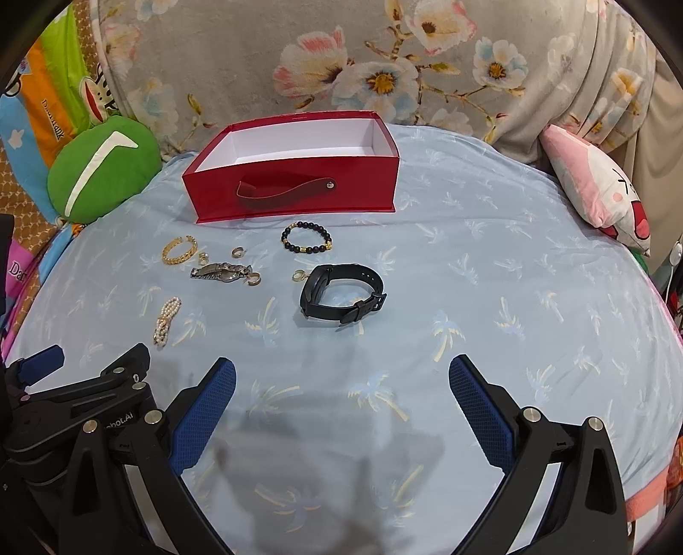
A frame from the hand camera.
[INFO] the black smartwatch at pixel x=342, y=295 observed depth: 0.282 m
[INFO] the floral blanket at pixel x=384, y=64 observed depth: 0.447 m
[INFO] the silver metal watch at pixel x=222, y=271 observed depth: 0.302 m
